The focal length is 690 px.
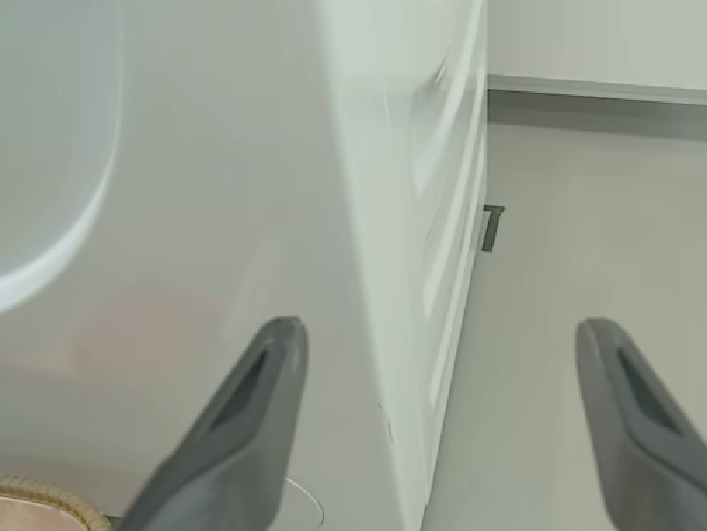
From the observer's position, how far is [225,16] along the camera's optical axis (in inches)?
8.26

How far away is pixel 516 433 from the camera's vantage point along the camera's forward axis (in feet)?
1.775

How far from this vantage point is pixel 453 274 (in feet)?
1.730

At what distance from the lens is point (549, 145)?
2.728 feet

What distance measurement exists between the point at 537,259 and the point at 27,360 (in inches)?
18.93

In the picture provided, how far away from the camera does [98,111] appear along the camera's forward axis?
26.3 cm

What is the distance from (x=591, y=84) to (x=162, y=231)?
2.133 feet

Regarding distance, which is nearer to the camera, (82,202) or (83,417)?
(82,202)

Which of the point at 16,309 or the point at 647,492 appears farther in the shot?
the point at 16,309

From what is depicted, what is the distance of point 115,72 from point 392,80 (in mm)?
102

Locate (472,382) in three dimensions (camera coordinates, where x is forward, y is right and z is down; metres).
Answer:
(0.581, 0.100, 0.099)

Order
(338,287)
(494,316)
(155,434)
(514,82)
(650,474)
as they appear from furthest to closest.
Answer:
(514,82), (494,316), (155,434), (338,287), (650,474)

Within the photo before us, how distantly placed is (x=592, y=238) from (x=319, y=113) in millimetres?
545

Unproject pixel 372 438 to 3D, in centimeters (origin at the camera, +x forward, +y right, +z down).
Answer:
(35.0, 0.9, 8.8)

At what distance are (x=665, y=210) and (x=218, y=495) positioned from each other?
0.746 m

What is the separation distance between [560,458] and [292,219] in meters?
0.358

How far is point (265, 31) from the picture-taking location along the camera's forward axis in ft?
0.688

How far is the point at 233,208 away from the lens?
26.2cm

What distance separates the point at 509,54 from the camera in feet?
2.601

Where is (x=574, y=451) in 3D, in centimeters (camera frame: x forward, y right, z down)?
(52.2, 17.0, 14.4)

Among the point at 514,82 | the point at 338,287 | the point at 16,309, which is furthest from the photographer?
the point at 514,82

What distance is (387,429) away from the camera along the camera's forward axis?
344mm

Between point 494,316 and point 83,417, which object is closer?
point 83,417
